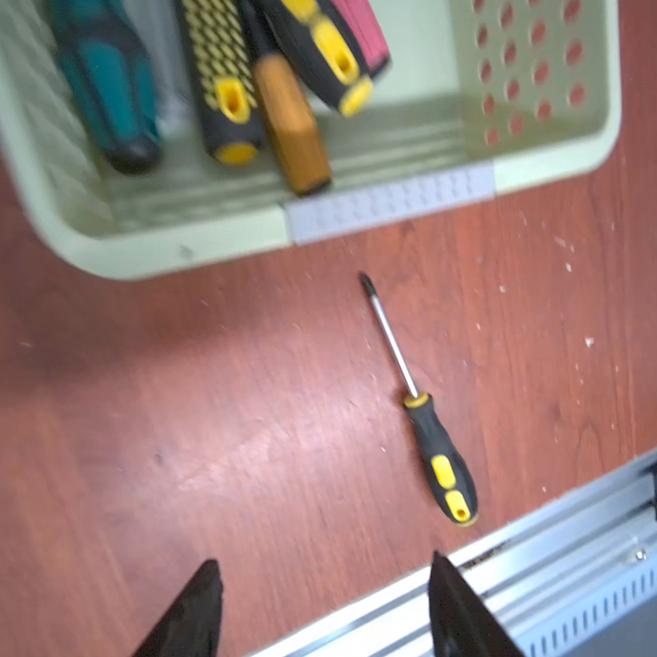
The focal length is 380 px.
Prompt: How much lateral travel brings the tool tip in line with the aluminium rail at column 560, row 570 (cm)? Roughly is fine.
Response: 18 centimetres right to line up with the aluminium rail at column 560, row 570.

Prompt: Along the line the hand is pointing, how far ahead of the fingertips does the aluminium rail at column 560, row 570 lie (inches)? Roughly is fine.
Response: It's 5 inches.

